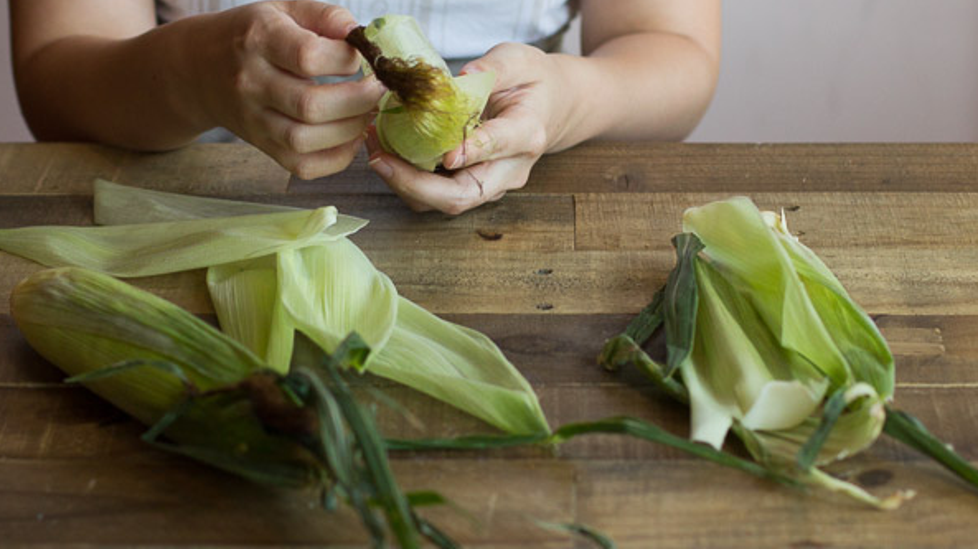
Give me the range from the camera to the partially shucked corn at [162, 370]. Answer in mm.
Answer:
roughly 862 millimeters
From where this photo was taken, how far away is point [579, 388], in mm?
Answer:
roughly 903 millimeters
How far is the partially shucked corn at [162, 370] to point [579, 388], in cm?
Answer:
roughly 18.5 centimeters
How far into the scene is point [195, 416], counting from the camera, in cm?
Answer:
roughly 85.0 centimeters
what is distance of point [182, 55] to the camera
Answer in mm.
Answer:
roughly 1114 millimeters
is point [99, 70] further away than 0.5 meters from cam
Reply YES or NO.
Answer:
YES
